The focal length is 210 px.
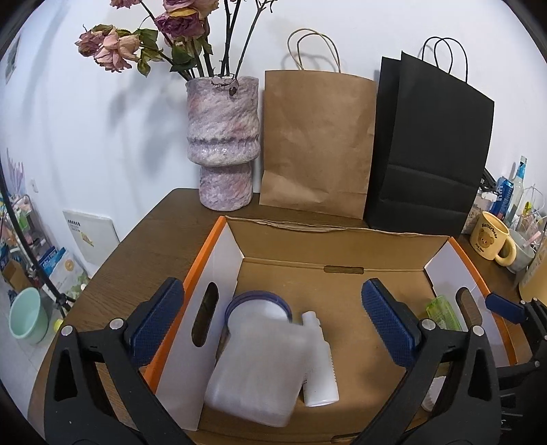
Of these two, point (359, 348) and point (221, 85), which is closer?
point (359, 348)

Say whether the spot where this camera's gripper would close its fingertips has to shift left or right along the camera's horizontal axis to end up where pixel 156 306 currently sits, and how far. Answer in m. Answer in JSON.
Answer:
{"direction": "left", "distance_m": 0.049}

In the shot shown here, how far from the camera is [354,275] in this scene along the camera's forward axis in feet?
0.86

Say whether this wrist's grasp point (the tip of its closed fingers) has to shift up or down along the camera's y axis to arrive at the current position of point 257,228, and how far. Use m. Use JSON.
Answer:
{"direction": "up", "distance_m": 0.021}

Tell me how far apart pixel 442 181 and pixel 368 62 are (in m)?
0.27

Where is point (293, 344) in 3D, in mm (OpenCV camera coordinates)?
(18, 108, 154)

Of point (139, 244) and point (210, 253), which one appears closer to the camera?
point (210, 253)

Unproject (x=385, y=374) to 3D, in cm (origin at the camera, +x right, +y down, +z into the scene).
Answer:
(11.3, 15.7, 14.2)

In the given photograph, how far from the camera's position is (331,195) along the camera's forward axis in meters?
0.37

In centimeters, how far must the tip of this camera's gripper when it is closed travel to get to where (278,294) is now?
11.8

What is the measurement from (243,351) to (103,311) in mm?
191

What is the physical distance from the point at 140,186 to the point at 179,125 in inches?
8.67

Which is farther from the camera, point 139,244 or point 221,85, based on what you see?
point 139,244

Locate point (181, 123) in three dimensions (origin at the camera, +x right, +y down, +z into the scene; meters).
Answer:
(-0.203, -0.209, 0.406)

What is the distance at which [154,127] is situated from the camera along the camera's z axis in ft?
1.36

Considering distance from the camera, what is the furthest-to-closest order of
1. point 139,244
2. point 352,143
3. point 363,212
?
point 363,212 > point 352,143 > point 139,244

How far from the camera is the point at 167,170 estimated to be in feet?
1.54

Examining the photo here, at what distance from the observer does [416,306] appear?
0.686ft

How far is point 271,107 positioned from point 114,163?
1.567ft

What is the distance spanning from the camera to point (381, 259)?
0.26 meters

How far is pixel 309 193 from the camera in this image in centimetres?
38.2

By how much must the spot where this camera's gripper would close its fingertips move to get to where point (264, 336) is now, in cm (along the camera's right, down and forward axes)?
(-0.6, 6.5, 2.6)

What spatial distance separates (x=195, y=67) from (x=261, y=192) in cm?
26.3

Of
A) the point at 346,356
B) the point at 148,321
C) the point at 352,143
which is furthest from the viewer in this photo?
the point at 352,143

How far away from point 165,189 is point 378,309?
0.54m

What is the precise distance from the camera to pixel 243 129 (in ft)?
1.01

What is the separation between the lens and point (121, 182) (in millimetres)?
504
